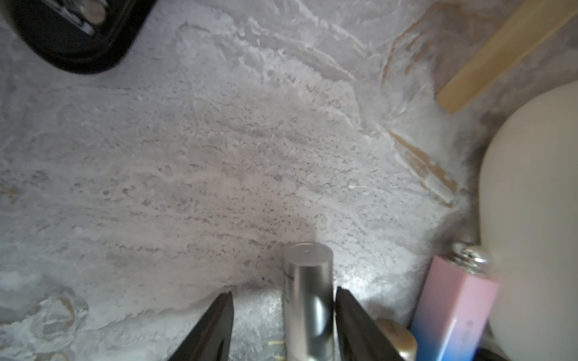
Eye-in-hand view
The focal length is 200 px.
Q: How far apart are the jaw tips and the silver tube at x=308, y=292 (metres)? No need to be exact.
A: 0.02 m.
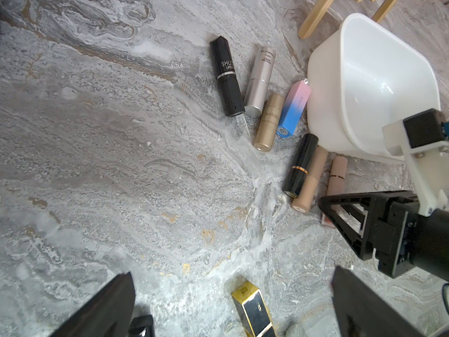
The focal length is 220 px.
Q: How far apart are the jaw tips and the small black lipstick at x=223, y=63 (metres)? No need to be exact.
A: 0.19 m.
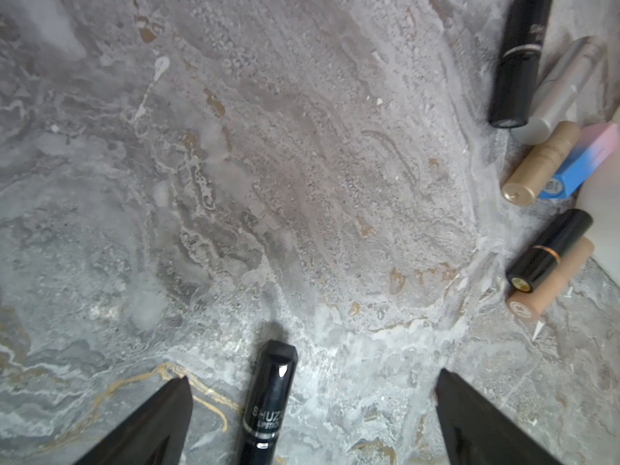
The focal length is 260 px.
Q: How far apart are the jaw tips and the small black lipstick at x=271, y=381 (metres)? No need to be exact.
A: 0.04 m.
